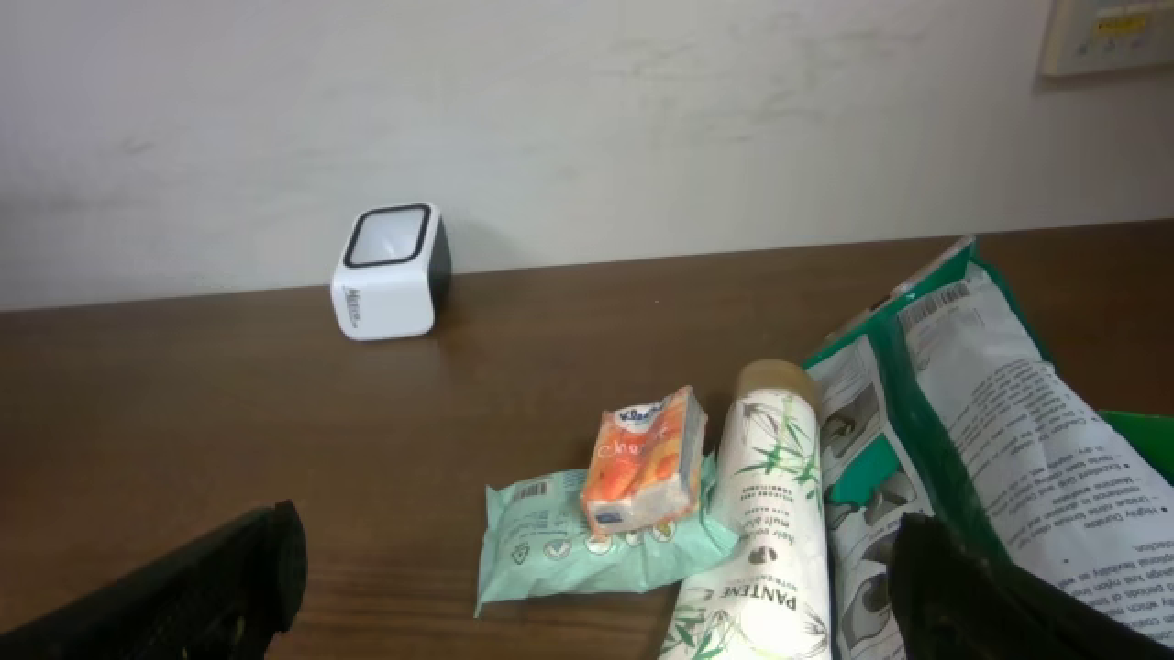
Input: How wide must the gripper open to fit around the orange packet in centimeters? Format: JSON
Output: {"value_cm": 5.5}
Input: From this vantage point, how far off is the orange packet in centimeters? Format: JSON
Output: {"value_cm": 26.8}
Input: how far away is the white bamboo-print tube from the camera in this shot
(Unit: centimeters) Format: JSON
Output: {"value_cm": 25.9}
Input: Given the green printed bag and the pale green wipes pack, return the one closer to the camera. Format: JSON
Output: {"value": "green printed bag"}
Input: Find the distance between the orange packet at (646, 457) and the pale green wipes pack at (549, 532). (Unit: centimeters) Format: JSON
Output: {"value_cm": 5.8}
Input: What distance is there between the green printed bag at (993, 422) and the white bamboo-print tube at (762, 514) in centimeters? Format: JSON
Output: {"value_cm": 9.6}
